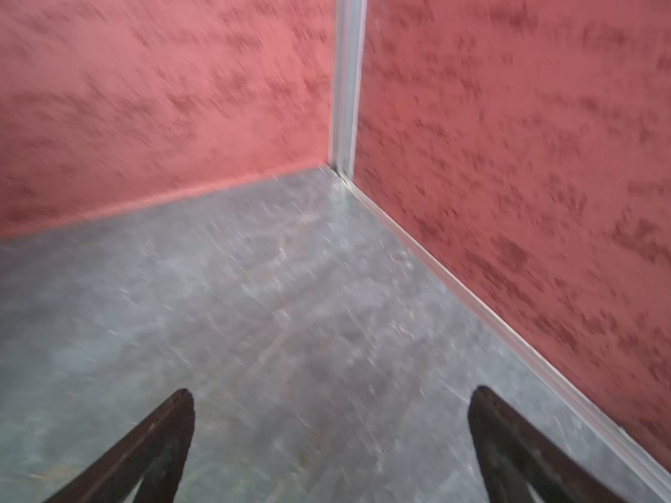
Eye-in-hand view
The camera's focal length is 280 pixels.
(1) How far back from the lens is pixel (514, 469) in metres?
Solution: Approximately 0.077m.
(2) How far is pixel (2, 153) from where the picture was taken in metres?
Solution: Approximately 0.311m.
(3) At what distance from the camera does pixel (346, 257) appear in metres?
Solution: Approximately 0.341m.
(4) Report the depth value at pixel (239, 486). Use metres.
Solution: Approximately 0.186m.
(5) What's the range from the camera to pixel (265, 232) in metres?
Solution: Approximately 0.370m.
(6) Work out how far pixel (265, 232) is from pixel (239, 486). Use metres.
Solution: Approximately 0.251m.
(7) Which is the more distant of pixel (248, 152) and pixel (240, 329)?
Solution: Pixel (248, 152).
